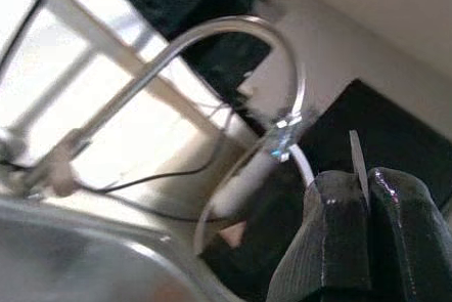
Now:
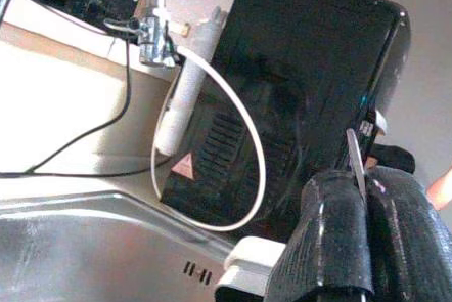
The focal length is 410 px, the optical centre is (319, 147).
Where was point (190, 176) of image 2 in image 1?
[236, 244]
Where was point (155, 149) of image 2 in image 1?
[211, 206]
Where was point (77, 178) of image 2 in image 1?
[138, 210]
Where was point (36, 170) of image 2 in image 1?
[110, 192]
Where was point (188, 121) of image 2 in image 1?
[252, 192]
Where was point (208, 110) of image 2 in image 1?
[275, 190]
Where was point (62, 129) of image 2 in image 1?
[146, 163]
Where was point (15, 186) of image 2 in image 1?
[92, 202]
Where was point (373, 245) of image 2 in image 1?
on the gripper
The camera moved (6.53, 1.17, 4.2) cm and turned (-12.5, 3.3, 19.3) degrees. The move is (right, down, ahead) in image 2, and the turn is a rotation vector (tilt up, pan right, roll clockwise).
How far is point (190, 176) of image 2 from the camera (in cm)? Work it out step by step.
Same point in image 1: (236, 244)
Lens distortion: small
With the camera's turn undone = (236, 244) rotated by (12.5, -3.3, -19.3) degrees = (236, 180)
Shift in x = 236 - 190 = 46 px
Pixels from centre = 236 - 319 = -83 px
Depth = (focal length · move right - pixels from centre · move ahead) / shift = (410 · 6.53 - (-83) · 4.2) / 46 = (2677.3 - (-348.6)) / 46 = 3025.9 / 46 = 65.8 cm
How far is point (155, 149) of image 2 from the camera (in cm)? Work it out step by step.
Same point in image 1: (211, 206)
Lens distortion: small
With the camera's turn undone = (211, 206) rotated by (12.5, -3.3, -19.3) degrees = (199, 154)
Shift in x = 199 - 155 = 44 px
Pixels from centre = 199 - 319 = -120 px
Depth = (focal length · move right - pixels from centre · move ahead) / shift = (410 · 6.53 - (-120) · 4.2) / 44 = (2677.3 - (-504)) / 44 = 3181.3 / 44 = 72.3 cm
